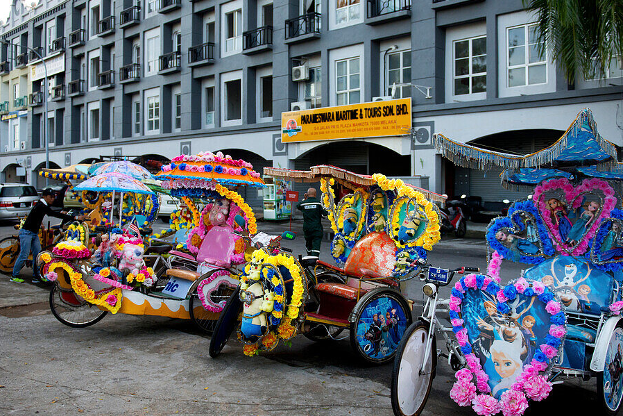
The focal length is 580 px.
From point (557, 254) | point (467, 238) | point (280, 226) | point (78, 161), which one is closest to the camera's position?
point (557, 254)

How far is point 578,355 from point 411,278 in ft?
6.70

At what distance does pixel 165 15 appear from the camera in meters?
32.4

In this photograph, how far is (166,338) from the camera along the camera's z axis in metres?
7.14

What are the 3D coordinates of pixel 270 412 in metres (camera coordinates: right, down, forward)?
(-0.34, 1.68, 4.73)

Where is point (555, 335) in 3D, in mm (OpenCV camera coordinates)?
(1783, 929, 4244)

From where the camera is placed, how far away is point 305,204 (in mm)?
12756

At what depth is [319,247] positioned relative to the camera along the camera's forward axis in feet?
43.6

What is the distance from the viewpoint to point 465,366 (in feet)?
15.0

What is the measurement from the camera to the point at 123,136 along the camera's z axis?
35.4 meters

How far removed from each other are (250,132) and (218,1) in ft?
23.4

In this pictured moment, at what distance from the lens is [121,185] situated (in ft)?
29.9

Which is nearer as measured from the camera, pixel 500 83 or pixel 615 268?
pixel 615 268

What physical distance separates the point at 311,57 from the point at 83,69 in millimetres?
21019

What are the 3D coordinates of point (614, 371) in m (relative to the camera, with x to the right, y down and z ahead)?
(2.45, 1.32, 4.69)

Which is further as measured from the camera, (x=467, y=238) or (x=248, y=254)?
(x=467, y=238)

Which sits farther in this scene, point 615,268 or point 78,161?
point 78,161

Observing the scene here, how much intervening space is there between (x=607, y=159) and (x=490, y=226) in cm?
122

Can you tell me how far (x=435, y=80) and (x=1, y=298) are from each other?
16.0 m

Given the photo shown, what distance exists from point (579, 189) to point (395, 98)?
16.8 meters

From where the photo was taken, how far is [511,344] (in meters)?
4.37

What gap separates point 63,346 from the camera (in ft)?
21.8

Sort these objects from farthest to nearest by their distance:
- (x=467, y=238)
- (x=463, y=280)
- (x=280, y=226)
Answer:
(x=280, y=226), (x=467, y=238), (x=463, y=280)
